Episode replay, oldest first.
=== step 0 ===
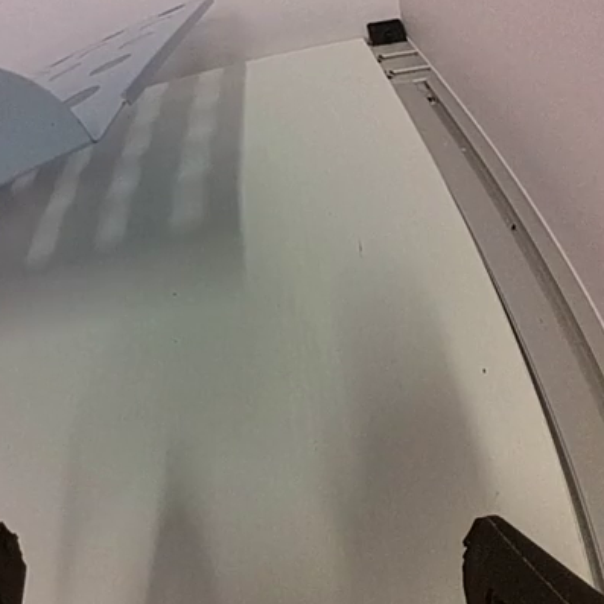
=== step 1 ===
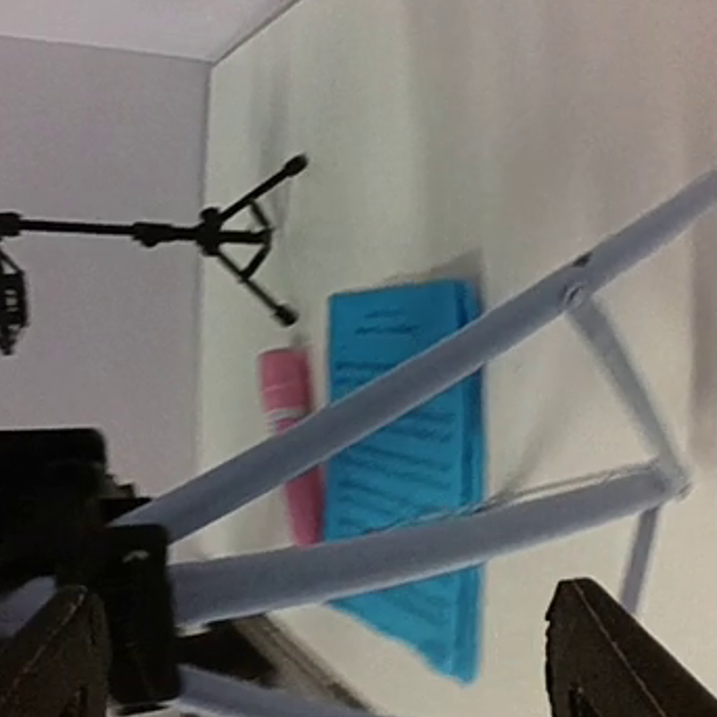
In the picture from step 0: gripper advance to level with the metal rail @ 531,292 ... 4.7 in
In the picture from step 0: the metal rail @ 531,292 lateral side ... right
